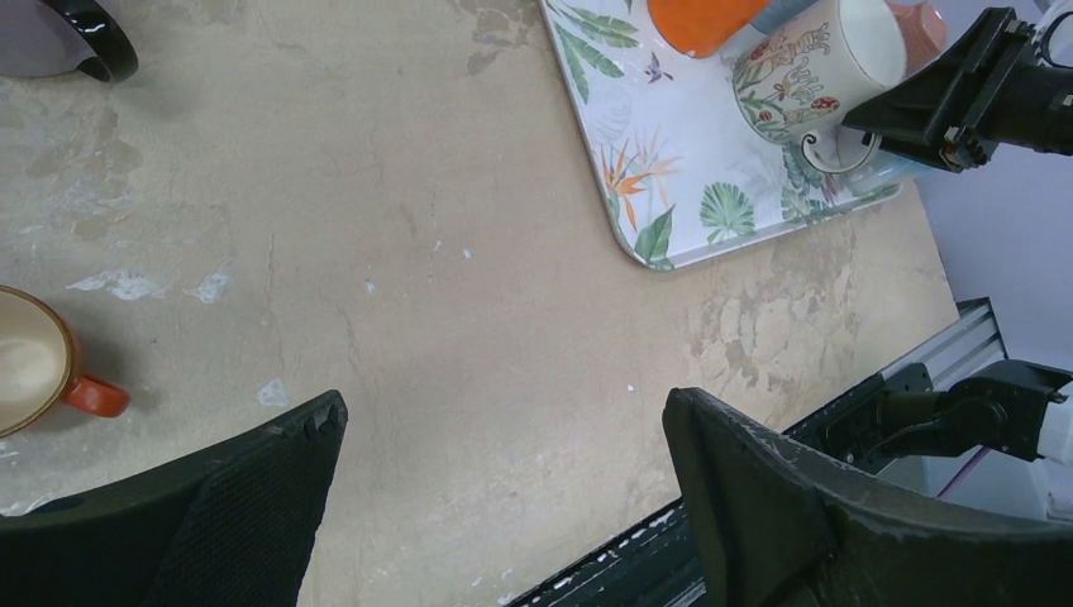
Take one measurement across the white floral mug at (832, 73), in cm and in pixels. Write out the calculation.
Physical size ≈ 11.3 cm
Endpoints: (766, 38), (873, 96)
Apparent size = √((873 - 766)² + (96 - 38)²) = 122 px
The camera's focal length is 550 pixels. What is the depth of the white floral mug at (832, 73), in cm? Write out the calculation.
Distance from the camera = focal length × physical size / apparent size = 550 × 11.3 / 122 = 50.9 cm
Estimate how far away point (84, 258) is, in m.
0.279
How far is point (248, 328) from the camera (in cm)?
31.0
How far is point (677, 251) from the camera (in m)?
0.469
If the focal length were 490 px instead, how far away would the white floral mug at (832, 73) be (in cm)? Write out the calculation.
Distance from the camera = focal length × physical size / apparent size = 490 × 11.3 / 122 = 45.4 cm
